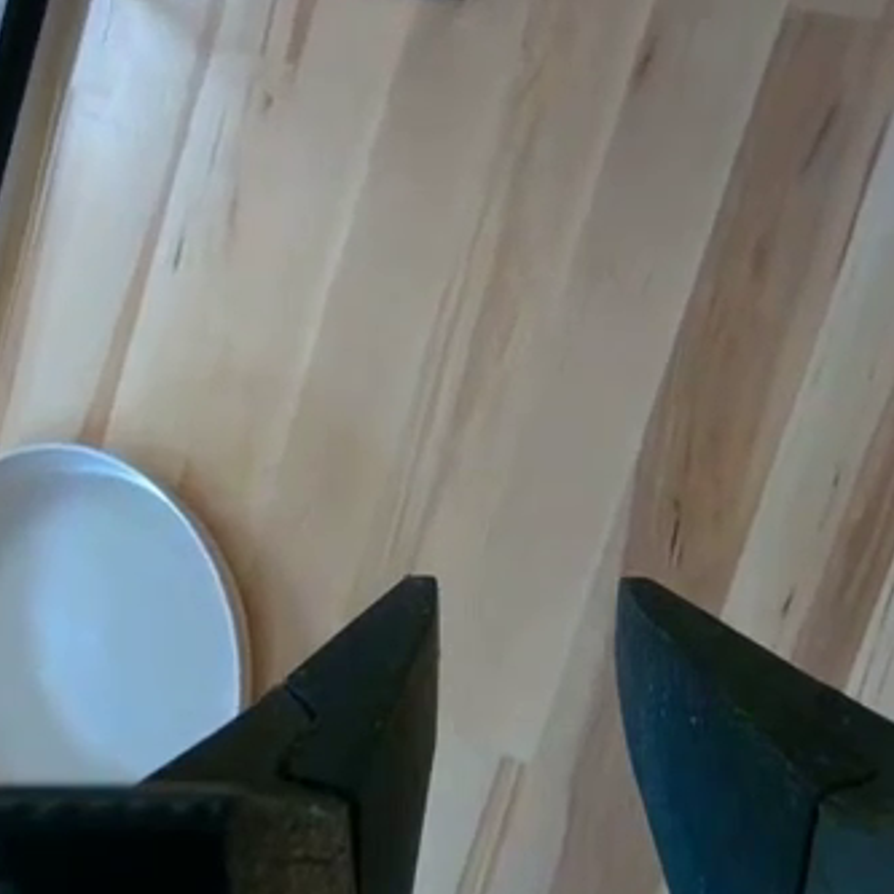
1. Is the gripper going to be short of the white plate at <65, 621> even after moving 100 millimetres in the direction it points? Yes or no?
yes
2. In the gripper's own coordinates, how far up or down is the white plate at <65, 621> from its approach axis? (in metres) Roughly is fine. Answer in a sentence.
The TCP, moving up or down in the end effector's frame to center on the white plate at <65, 621>, needs to go 0.14 metres down.
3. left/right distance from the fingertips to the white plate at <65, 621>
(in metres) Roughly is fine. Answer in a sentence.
The off-center distance of the white plate at <65, 621> from the gripper centerline is 0.19 metres left.
